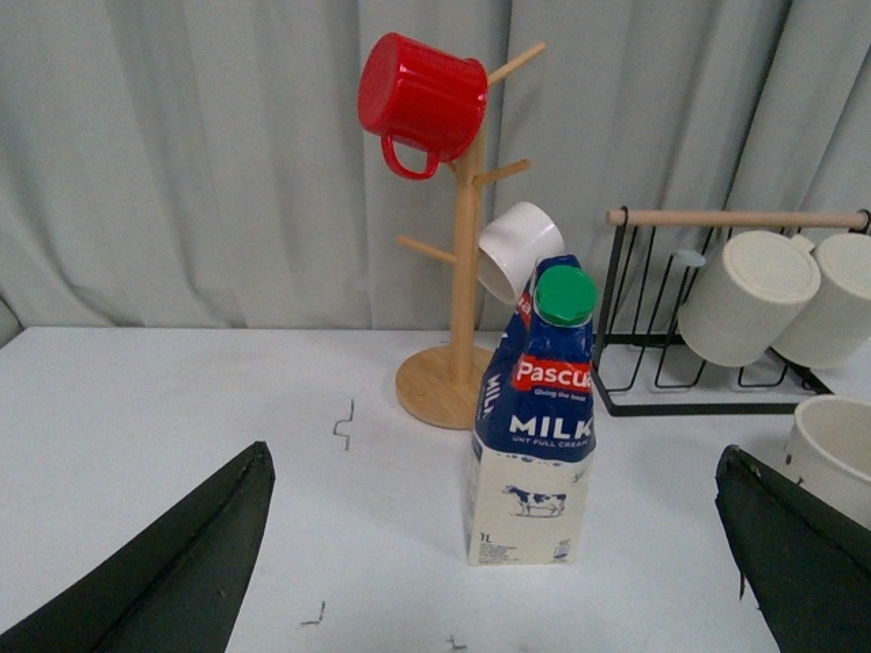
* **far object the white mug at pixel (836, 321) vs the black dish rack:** The black dish rack
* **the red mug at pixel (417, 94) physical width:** 0.088 meters
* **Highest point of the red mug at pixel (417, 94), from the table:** 0.306 meters
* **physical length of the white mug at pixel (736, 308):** 0.128 meters
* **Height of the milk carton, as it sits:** 0.212 meters
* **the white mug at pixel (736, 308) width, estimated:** 0.076 meters
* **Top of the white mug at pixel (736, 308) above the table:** 0.168 meters
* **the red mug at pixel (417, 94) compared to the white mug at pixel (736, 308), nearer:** The red mug
